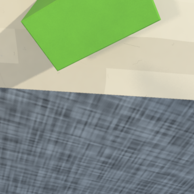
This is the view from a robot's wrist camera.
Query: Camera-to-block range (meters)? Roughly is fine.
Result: 0.19 m
